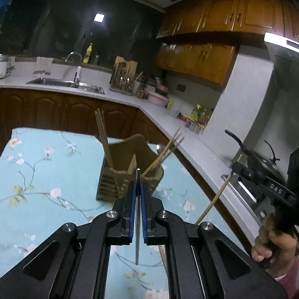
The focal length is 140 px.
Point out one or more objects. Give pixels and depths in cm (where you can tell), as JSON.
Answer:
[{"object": "thin metal utensil", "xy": [137, 230]}, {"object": "sink", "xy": [67, 83]}, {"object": "spoon", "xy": [160, 147]}, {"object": "wooden slatted utensil holder", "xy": [128, 176], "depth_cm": 31.9}, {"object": "pan", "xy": [256, 156], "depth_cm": 59.6}, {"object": "floral blue tablecloth", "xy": [35, 184], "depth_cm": 28.4}]

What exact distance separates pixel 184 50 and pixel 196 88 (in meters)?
0.463

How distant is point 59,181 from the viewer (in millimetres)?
334

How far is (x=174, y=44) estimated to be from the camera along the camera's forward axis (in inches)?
53.52

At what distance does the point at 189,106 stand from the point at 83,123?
1.136 m

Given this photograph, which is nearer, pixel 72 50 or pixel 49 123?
pixel 49 123

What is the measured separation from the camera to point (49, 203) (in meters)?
0.266

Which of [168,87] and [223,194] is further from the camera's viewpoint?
[168,87]

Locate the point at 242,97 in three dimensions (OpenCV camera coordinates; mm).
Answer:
(629, -345, 763)

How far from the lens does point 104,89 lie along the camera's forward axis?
1.434 meters

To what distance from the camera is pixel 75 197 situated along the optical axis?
1.052 feet

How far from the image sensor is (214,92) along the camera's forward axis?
48.28 inches

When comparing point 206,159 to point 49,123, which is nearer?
point 206,159

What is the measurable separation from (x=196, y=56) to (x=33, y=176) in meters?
1.433

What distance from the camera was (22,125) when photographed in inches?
37.15

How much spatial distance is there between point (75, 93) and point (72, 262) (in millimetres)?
1275

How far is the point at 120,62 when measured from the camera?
1.375m

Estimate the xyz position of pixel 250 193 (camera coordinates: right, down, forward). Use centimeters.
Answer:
(54.6, 22.9, 59.3)
